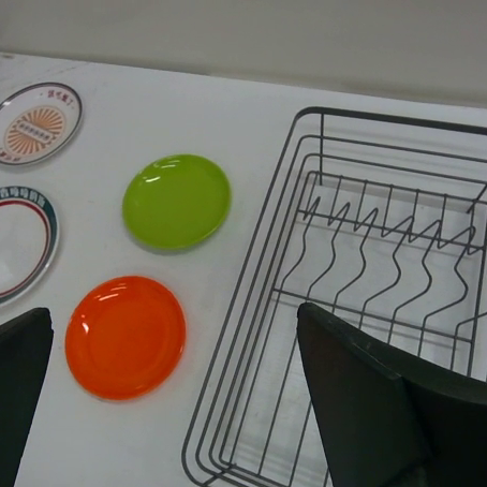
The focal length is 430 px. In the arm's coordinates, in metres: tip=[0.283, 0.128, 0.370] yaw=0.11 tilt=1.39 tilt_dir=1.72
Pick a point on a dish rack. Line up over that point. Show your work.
Dish rack: pixel (390, 224)
Where the gripper would land: (251, 435)
Error right in the picture ≈ 0.189 m
Error up in the picture ≈ 0.232 m
Picture right, in the arm's axes = (cos(yaw), sin(yaw)) = (cos(0.11), sin(0.11)) = (0.994, 0.110)
Picture up, in the arm's axes = (-sin(yaw), cos(yaw)) = (-0.110, 0.994)
Move = error right * picture right + error up * picture up = 0.189 * (0.994, 0.110) + 0.232 * (-0.110, 0.994) = (0.162, 0.251) m
Goal = tip + move = (0.283, 0.128) + (0.162, 0.251) = (0.445, 0.379) m
Distance to move = sqrt(0.162^2 + 0.251^2) = 0.299 m
Lined up already (within 0.02 m)? 0.299 >= 0.02, so no
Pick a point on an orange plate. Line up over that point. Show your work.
Orange plate: pixel (126, 336)
Where the gripper would land: (251, 435)
Error right in the picture ≈ -0.142 m
Error up in the picture ≈ 0.115 m
Picture right, in the arm's axes = (cos(yaw), sin(yaw)) = (cos(0.11), sin(0.11)) = (0.994, 0.110)
Picture up, in the arm's axes = (-sin(yaw), cos(yaw)) = (-0.110, 0.994)
Move = error right * picture right + error up * picture up = -0.142 * (0.994, 0.110) + 0.115 * (-0.110, 0.994) = (-0.154, 0.099) m
Goal = tip + move = (0.283, 0.128) + (-0.154, 0.099) = (0.129, 0.227) m
Distance to move = sqrt((-0.154)^2 + 0.099^2) = 0.183 m
Lined up already (within 0.02 m)? 0.183 >= 0.02, so no
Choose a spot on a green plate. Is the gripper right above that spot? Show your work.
Green plate: pixel (176, 203)
Where the gripper would land: (251, 435)
Error right in the picture ≈ -0.079 m
Error up in the picture ≈ 0.297 m
Picture right, in the arm's axes = (cos(yaw), sin(yaw)) = (cos(0.11), sin(0.11)) = (0.994, 0.110)
Picture up, in the arm's axes = (-sin(yaw), cos(yaw)) = (-0.110, 0.994)
Move = error right * picture right + error up * picture up = -0.079 * (0.994, 0.110) + 0.297 * (-0.110, 0.994) = (-0.111, 0.287) m
Goal = tip + move = (0.283, 0.128) + (-0.111, 0.287) = (0.172, 0.415) m
Distance to move = sqrt((-0.111)^2 + 0.287^2) = 0.308 m
Lined up (within 0.02 m)? 0.308 >= 0.02, so no
